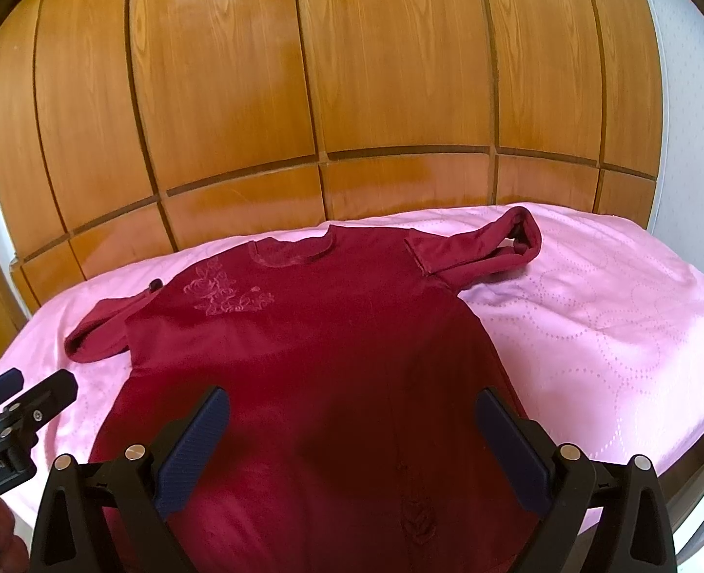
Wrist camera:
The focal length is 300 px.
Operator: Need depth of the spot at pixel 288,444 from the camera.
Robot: 19.8 cm
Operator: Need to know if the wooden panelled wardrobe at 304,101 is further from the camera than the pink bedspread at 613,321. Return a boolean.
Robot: true
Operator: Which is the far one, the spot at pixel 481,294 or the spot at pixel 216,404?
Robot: the spot at pixel 481,294
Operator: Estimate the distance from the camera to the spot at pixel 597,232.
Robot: 47.5 cm
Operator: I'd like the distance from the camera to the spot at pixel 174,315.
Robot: 33.2 cm
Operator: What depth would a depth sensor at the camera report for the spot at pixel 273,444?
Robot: 19.8 cm
